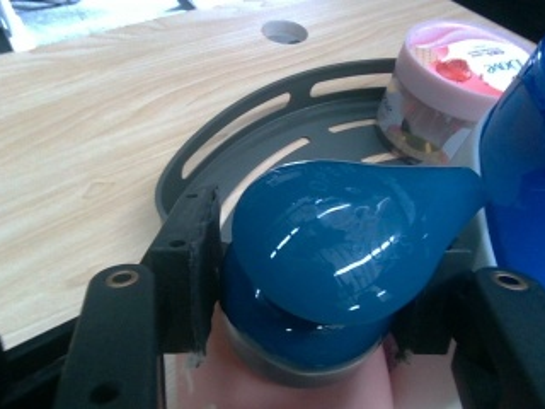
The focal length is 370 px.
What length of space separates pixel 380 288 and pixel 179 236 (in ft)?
0.141

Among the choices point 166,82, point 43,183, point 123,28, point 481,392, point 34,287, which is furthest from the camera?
point 123,28

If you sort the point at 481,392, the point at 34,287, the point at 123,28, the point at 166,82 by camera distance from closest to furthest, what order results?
the point at 481,392 < the point at 34,287 < the point at 166,82 < the point at 123,28

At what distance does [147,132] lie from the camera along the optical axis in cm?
27.9

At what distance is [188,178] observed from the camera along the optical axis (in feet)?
0.789

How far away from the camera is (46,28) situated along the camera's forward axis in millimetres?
1431

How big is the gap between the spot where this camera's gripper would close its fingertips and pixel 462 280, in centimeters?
5.0

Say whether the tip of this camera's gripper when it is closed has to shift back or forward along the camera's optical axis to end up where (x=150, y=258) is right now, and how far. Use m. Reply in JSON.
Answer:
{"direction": "back", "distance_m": 0.038}

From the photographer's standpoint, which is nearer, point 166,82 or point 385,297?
point 385,297

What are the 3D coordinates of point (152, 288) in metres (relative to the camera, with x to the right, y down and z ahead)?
(-0.022, 0.016, 0.068)

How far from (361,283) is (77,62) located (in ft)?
1.145

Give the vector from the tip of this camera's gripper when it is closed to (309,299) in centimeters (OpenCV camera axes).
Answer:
(0.1, 1.0, -4.5)

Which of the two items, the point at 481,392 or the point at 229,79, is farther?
the point at 229,79

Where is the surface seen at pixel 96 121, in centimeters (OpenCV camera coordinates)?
(-13.6, -6.4, 28.0)

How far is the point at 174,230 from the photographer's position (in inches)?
3.29

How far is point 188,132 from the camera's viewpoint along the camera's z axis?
284 mm

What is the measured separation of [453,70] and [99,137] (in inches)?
9.84

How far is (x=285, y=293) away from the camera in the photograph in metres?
0.069

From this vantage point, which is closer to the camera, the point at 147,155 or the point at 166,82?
the point at 147,155

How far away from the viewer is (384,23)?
43.0cm

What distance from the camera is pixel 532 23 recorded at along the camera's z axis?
111.2 centimetres

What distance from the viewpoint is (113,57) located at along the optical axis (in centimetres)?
33.4

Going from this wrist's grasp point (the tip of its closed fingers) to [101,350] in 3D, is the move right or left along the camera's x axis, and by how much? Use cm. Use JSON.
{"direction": "left", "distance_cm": 3.1}

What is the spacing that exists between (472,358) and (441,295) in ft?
0.045

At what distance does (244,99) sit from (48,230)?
0.491 ft

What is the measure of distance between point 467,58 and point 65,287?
0.288 meters

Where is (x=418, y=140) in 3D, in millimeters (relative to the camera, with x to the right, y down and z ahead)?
(104, -46, 269)
